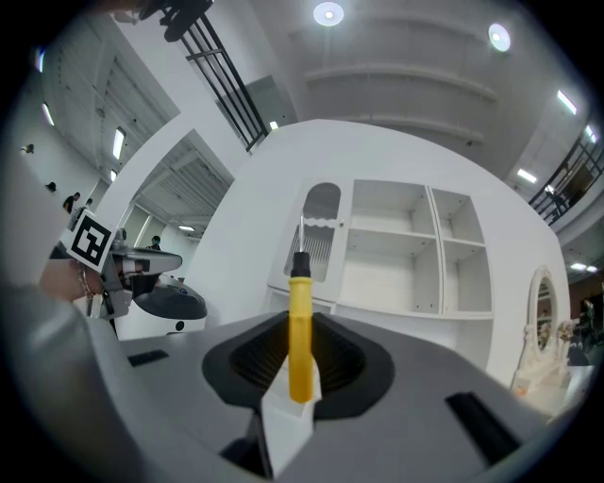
- Distance of the screwdriver at pixel x=299, y=329 relative to pixel x=369, y=116, in centimetres?
- Around 531.7 centimetres.
- What is the distance between the camera and the screwdriver at pixel x=299, y=329, in centimetres?
- Around 10.1 centimetres.
- What's the distance from my viewpoint to pixel x=350, y=168, in centimetres?
- Around 111.6 centimetres.
- Report the depth value at pixel x=234, y=314. I need it in centimetres.
- Around 84.1 centimetres.
- Distance of pixel x=369, y=116 from the lens, in centimetres?
- Around 319.2 centimetres.
- What's the distance to pixel x=235, y=120 from the camera position, in centimetres?
- Around 157.3 centimetres.
